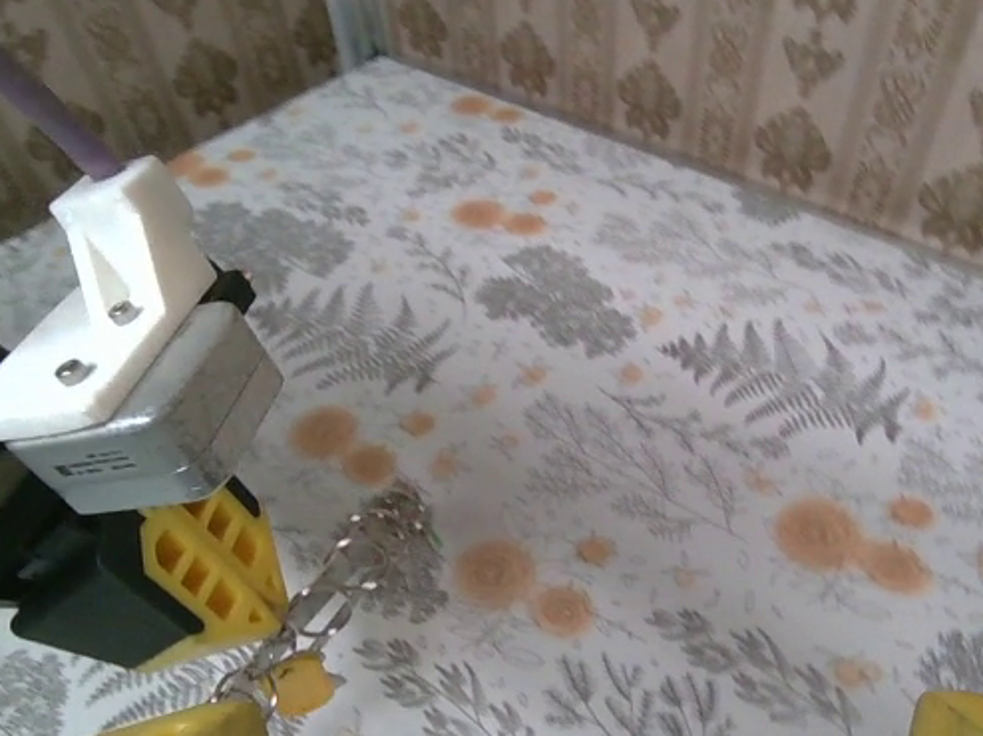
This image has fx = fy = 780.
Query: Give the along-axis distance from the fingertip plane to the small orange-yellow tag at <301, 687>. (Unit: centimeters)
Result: 15.6 cm
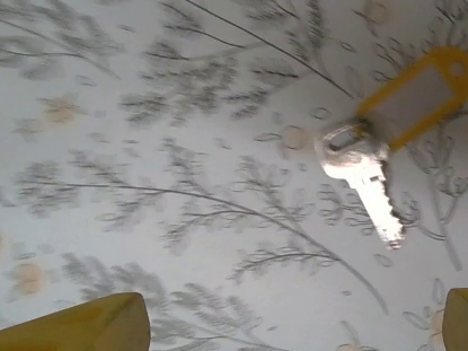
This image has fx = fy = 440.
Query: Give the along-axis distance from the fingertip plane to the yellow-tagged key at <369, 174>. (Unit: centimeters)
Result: 7.6 cm
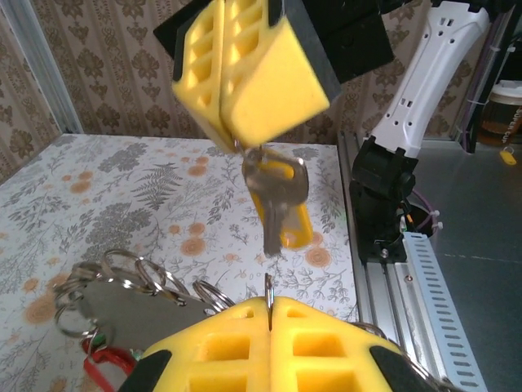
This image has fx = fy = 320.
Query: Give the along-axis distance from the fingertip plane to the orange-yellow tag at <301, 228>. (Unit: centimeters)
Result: 3.7 cm
